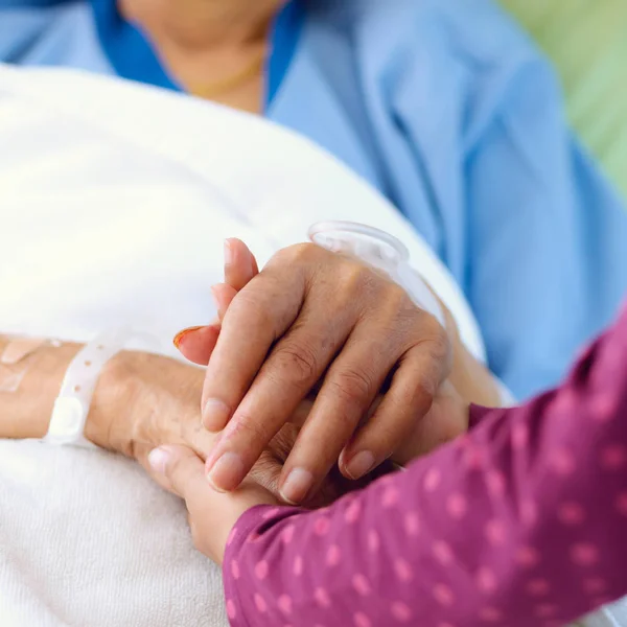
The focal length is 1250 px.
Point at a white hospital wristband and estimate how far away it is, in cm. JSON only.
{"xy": [82, 389], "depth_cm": 59.4}
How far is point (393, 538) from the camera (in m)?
0.418
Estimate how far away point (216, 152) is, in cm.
72.8
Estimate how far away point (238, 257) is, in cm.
56.0
